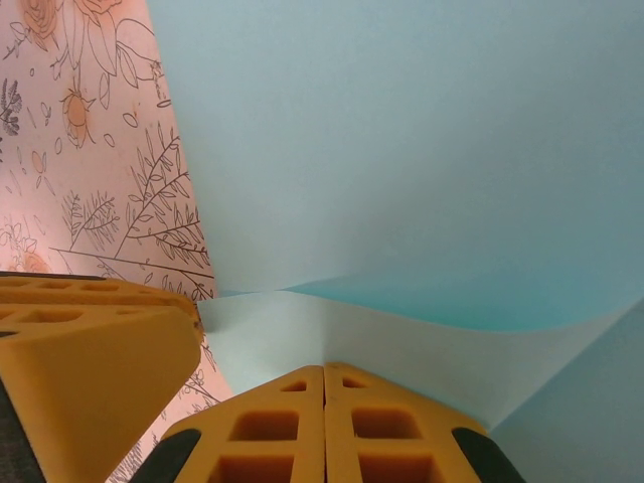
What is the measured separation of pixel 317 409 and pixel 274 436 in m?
0.011

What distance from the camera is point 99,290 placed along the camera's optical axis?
118 mm

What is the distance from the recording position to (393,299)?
76 millimetres

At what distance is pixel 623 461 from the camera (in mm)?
59

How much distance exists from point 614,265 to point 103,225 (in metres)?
0.151

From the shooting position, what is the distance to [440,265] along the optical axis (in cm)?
6.8

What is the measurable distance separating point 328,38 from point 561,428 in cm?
7.6

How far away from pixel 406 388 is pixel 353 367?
0.013 m

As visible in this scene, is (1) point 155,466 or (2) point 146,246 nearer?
(1) point 155,466

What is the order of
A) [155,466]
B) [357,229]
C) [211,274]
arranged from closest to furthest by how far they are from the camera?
[155,466], [357,229], [211,274]

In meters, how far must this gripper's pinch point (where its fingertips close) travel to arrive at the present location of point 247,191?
0.049

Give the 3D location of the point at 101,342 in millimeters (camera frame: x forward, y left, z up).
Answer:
(76, 43, -20)

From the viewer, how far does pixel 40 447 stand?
0.220 feet

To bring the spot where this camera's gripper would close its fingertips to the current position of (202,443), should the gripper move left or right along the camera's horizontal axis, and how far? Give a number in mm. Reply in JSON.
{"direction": "left", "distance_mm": 19}

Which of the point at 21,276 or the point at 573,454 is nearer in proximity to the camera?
the point at 573,454

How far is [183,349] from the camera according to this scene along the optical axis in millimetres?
93

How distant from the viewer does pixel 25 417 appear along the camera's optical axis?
2.59 inches

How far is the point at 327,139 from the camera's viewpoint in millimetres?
76

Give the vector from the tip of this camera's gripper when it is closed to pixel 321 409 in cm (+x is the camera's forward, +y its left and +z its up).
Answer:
(-2.3, 0.1, 0.4)

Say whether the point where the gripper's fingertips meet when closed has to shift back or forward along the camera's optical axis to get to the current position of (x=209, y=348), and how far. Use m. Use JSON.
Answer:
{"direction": "forward", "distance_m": 0.029}

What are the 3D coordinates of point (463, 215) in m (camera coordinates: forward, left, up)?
(0.064, -0.023, 0.004)

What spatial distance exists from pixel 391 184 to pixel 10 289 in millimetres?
104

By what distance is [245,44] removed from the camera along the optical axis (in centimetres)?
8.2

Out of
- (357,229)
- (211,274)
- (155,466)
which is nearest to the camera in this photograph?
(155,466)

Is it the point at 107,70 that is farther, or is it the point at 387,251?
the point at 107,70

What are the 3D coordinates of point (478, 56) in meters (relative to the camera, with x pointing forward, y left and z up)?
(0.056, -0.022, 0.026)

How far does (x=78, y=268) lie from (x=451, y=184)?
0.165m
